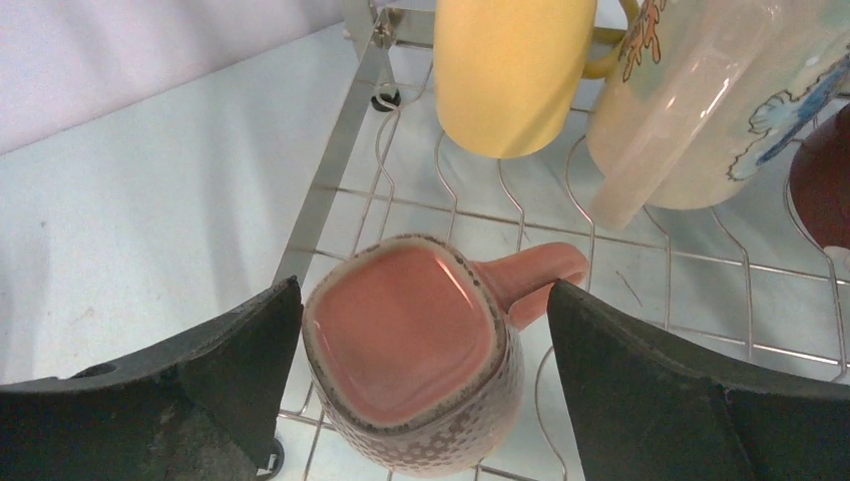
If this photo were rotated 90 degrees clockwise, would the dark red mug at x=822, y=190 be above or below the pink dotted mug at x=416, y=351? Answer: below
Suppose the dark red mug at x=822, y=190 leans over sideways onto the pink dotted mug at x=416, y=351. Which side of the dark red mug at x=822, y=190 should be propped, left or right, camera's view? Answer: left
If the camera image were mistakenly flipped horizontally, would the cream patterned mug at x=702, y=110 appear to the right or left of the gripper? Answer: left
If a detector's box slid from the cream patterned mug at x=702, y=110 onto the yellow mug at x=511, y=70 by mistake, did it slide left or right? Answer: left
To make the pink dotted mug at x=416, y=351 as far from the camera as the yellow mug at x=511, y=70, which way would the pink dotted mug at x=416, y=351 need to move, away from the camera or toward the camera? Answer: away from the camera
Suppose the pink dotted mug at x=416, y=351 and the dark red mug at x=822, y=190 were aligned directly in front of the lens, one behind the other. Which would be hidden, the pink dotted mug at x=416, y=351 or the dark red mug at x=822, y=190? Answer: the dark red mug
